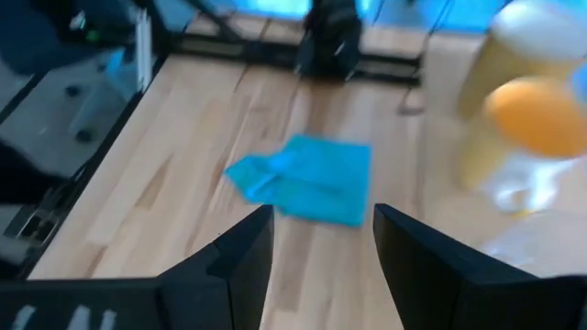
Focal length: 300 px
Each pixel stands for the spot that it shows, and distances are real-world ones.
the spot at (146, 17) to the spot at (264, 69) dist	10.1 inches
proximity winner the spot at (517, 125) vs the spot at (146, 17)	the spot at (517, 125)
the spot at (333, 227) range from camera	18.1 inches
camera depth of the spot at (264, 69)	25.2 inches
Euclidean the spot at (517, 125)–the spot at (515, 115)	0.4 inches
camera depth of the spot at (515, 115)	9.9 inches
